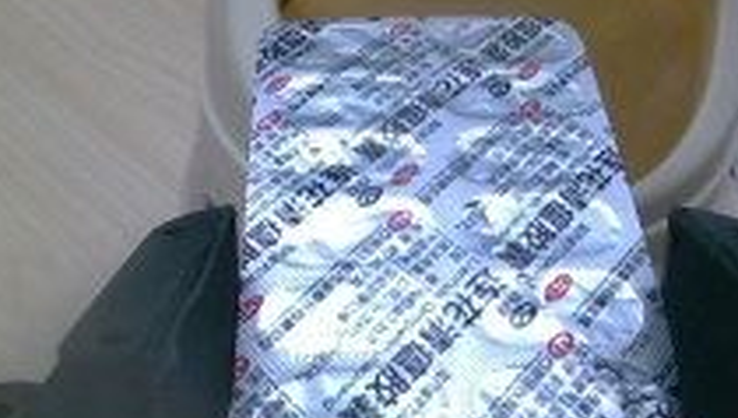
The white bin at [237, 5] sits 15.7cm from the camera.
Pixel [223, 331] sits 8.6cm from the camera.
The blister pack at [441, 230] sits 9.1cm from the camera.
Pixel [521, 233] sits 9.1cm from the camera.
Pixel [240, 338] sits 8.5cm from the camera.
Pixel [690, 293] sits 8.4cm from the camera.
